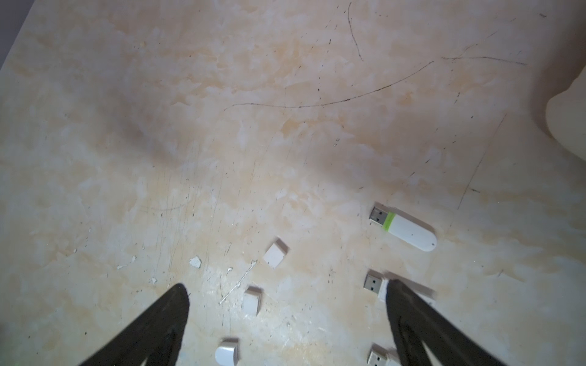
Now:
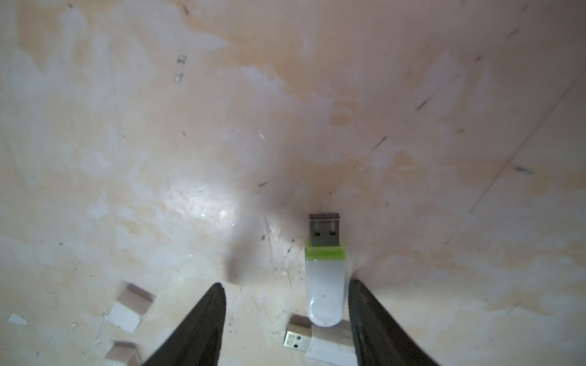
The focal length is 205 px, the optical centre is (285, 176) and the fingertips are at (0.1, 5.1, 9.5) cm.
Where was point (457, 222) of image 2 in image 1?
[452, 214]
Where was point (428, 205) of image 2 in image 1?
[437, 204]
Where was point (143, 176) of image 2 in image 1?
[308, 179]
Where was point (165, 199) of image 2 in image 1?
[315, 191]
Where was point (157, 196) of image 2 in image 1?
[311, 189]
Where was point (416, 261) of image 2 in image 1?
[437, 235]
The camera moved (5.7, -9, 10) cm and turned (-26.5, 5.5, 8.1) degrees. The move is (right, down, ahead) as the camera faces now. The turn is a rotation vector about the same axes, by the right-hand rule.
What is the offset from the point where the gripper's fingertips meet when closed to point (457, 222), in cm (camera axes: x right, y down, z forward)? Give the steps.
Same point in image 1: (452, 214)
Lens distortion: small
With the camera's turn undone = (452, 214) rotated by (26.5, -5.5, -8.1) degrees = (425, 96)
Parallax in y = 96 - 222 = -126 px
Pixels from centre = 96 - 176 = -80 px
Depth = (focal length * move down - pixels from centre * move ahead) / parallax = (205 * (-9) - (-80) * 10) / (-126) = (-1845 - (-800)) / (-126) = -1045 / (-126) = 8.3 cm
Right of the camera = (x - centre x) * depth / focal length = (457 - 285) * 8.3 / 205 = 7.0 cm
Down from the camera = (y - centre y) * depth / focal length = (222 - 176) * 8.3 / 205 = 1.9 cm
From the fingertips = (right, down, depth) - fingertips = (7.0, 1.9, 8.3) - (0.1, 5.1, 9.5) = (6.9, -3.2, -1.2) cm
Between the fingers? no
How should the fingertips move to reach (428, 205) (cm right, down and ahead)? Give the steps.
Same point in image 1: (437, 204)
Lens distortion: small
With the camera's turn undone = (437, 204) rotated by (26.5, -5.5, -8.1) degrees = (413, 87)
Parallax in y = 87 - 205 = -118 px
Pixels from centre = 87 - 176 = -89 px
Depth = (focal length * move down - pixels from centre * move ahead) / parallax = (205 * (-9) - (-89) * 10) / (-118) = (-1845 - (-890)) / (-118) = -955 / (-118) = 8.1 cm
Right of the camera = (x - centre x) * depth / focal length = (428 - 285) * 8.1 / 205 = 5.7 cm
Down from the camera = (y - centre y) * depth / focal length = (205 - 176) * 8.1 / 205 = 1.1 cm
From the fingertips = (right, down, depth) - fingertips = (5.7, 1.1, 8.1) - (0.1, 5.1, 9.5) = (5.6, -4.0, -1.4) cm
Between the fingers? no
